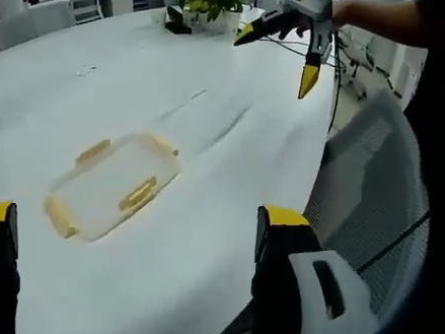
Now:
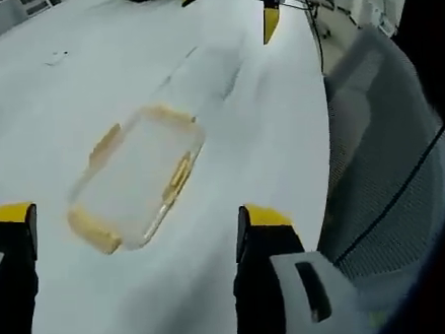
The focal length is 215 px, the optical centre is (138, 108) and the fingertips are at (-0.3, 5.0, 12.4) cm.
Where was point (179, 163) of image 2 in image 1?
[142, 185]
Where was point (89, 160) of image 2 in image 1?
[76, 163]
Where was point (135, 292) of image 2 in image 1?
[83, 276]
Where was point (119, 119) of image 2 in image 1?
[112, 136]
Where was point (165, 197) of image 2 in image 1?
[122, 208]
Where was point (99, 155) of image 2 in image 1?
[86, 161]
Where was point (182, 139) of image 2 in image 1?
[159, 166]
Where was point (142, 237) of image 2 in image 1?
[95, 234]
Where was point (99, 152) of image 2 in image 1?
[86, 159]
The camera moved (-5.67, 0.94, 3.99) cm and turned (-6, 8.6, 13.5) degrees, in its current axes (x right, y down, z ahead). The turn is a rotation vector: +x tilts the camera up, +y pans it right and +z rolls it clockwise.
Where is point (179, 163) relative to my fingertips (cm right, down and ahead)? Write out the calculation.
Same point in image 1: (142, 185)
Lens distortion: small
Corrected for the turn = (142, 185) rotated by (6, -8.6, -13.5) degrees = (125, 162)
Parallax in x = 125 − 179 = -54 px
Pixels from centre = 125 − 138 = -13 px
Depth = (focal length × move right − pixels from centre × move ahead) ÷ parallax = (215 × (-5.67) − (-13) × 3.99) ÷ (-54) = (-1219.05 − (-51.87)) ÷ (-54) = -1167.18 ÷ (-54) = 21.6 cm
Right of the camera ≈ 4.3 cm
Down from the camera ≈ 5.8 cm
From the fingertips = (right, down, depth) − fingertips = (4.3, 5.8, 21.6) − (-0.3, 5.0, 12.4) = (4.6, 0.8, 9.2) cm
If I closed now, would that point be between the fingertips? no
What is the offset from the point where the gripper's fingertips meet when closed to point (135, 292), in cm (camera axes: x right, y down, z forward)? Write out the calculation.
Same point in image 1: (83, 276)
Lens distortion: too large to triangulate
Estimated depth ≈ 14.5 cm
Right of the camera ≈ -0.3 cm
Down from the camera ≈ 17.2 cm
From the fingertips = (right, down, depth) − fingertips = (-0.3, 17.2, 14.5) − (-0.3, 5.0, 12.4) = (0.0, 12.2, 2.1) cm
If I closed now, would that point be between the fingertips? no
